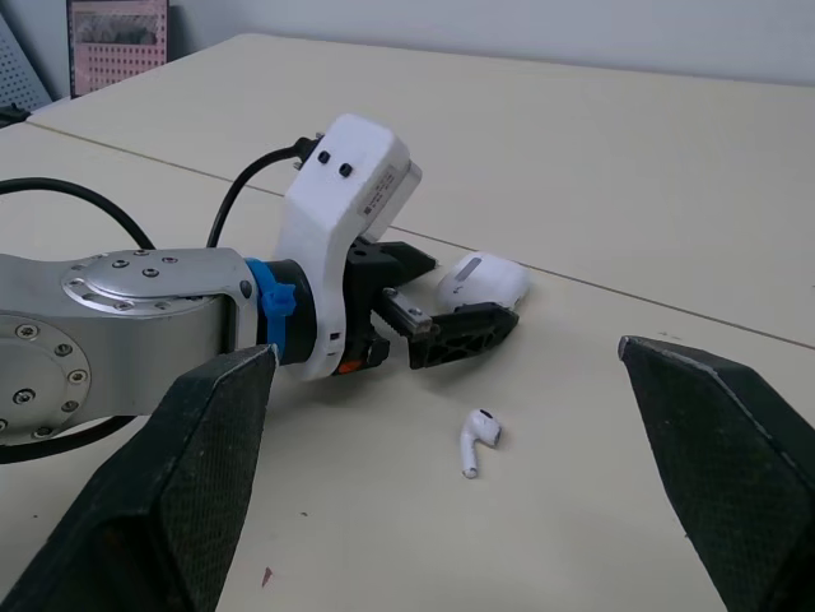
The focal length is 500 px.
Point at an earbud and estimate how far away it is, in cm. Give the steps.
Pixel: (480, 434)
Edge pixels: (462, 471), (490, 415)
Size in the image = √((490 - 462)² + (471 - 415)²) = 63 px
Real size ≈ 2.8 cm
Depth = focal length × real size / size in the image = 500 × 2.8 / 63 = 22.2 cm
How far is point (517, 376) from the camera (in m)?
0.251
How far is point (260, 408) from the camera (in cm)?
9.3
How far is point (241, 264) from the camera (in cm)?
19.8
